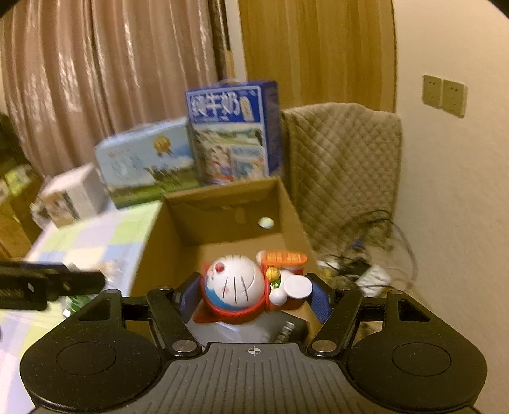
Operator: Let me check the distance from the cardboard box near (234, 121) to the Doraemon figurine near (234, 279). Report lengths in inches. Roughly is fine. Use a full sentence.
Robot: distance from the cardboard box near (234, 121) to the Doraemon figurine near (234, 279) is roughly 19 in
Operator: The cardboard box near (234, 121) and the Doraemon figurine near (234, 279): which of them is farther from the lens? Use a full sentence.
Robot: Comparing how far the cardboard box near (234, 121) and the Doraemon figurine near (234, 279) are from the camera, the farther is the cardboard box.
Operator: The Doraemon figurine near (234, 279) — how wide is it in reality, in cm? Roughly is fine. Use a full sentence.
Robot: Width-wise, the Doraemon figurine near (234, 279) comes in at 3 cm.
